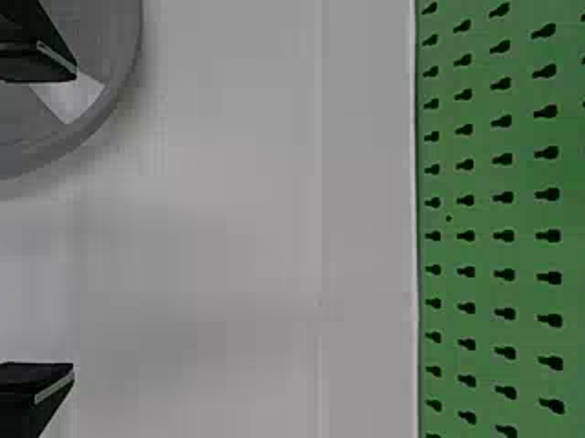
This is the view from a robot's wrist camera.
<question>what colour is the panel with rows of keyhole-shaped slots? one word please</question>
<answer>green</answer>
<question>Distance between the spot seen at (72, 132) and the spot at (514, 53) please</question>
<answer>~534mm</answer>
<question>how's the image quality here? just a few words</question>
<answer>a bit soft, with compression artifacts</answer>
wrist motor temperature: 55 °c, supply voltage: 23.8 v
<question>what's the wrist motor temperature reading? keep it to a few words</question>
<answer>55 °c</answer>
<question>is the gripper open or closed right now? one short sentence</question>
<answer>the gripper is open, with its two fingers well apart.</answer>
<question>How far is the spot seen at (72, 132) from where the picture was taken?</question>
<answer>Roughly 284mm.</answer>
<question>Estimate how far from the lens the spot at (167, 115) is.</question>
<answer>Looks like 376mm.</answer>
